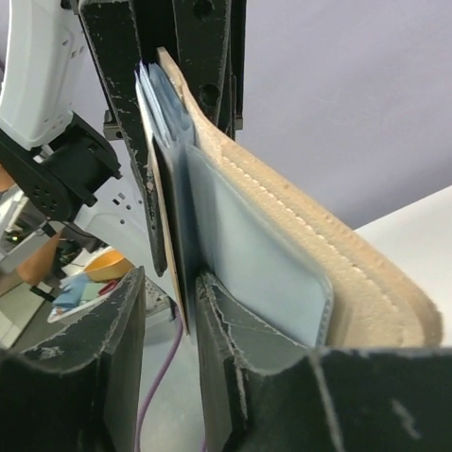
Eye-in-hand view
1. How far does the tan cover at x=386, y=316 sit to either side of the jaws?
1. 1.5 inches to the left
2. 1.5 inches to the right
2. 1.5 inches to the right
